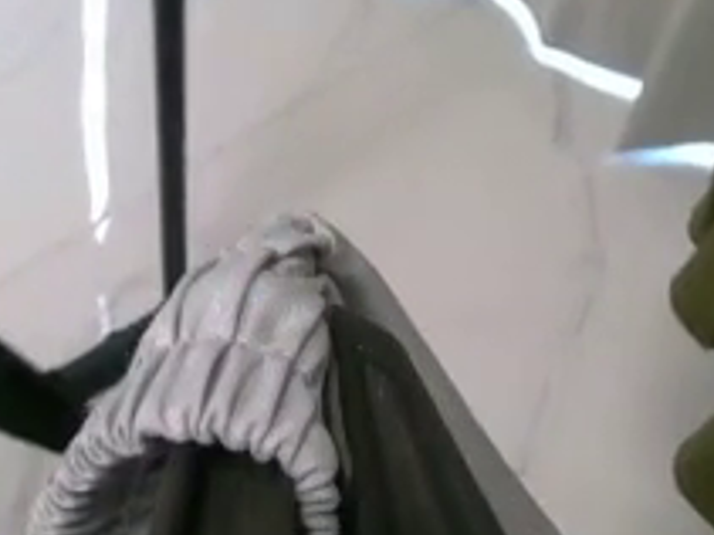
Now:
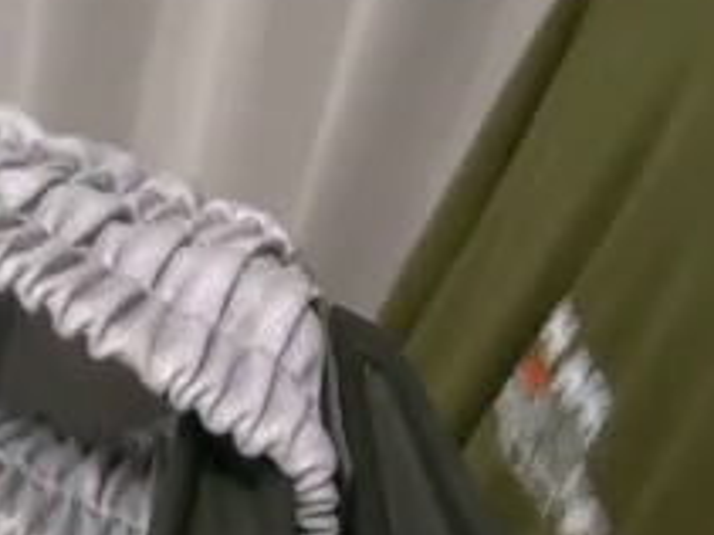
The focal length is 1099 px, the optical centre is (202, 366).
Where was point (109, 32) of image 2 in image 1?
out of view
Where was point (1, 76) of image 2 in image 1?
out of view
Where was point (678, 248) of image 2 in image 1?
out of view
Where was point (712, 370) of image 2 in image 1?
out of view
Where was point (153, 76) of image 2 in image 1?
out of view
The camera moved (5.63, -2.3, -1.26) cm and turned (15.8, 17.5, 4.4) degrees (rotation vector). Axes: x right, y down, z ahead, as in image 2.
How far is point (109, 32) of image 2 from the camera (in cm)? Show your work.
Match in image 1: out of view, so can't triangulate
Depth by eye: about 132.8 cm
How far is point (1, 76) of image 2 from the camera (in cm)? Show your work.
Match in image 1: out of view, so can't triangulate
Depth by eye: about 147.1 cm
